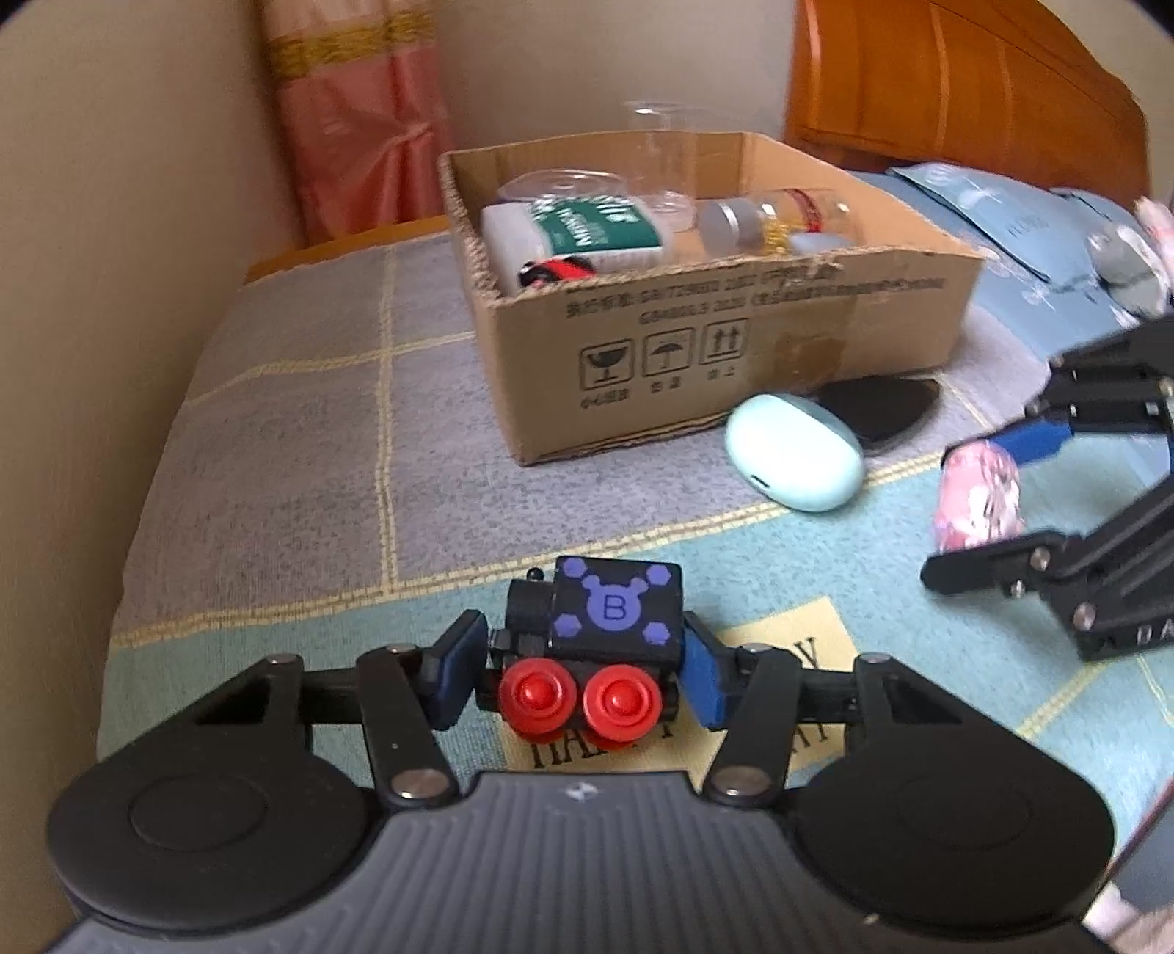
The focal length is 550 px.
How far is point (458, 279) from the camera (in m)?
0.33
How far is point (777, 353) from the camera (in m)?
0.21
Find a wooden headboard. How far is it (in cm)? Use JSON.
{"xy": [878, 107], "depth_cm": 76.5}
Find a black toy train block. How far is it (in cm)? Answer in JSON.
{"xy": [585, 654], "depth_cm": 12.9}
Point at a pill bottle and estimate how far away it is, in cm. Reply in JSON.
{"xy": [756, 223], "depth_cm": 25.9}
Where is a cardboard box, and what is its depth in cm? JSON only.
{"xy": [580, 369], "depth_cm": 18.9}
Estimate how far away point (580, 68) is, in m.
0.81
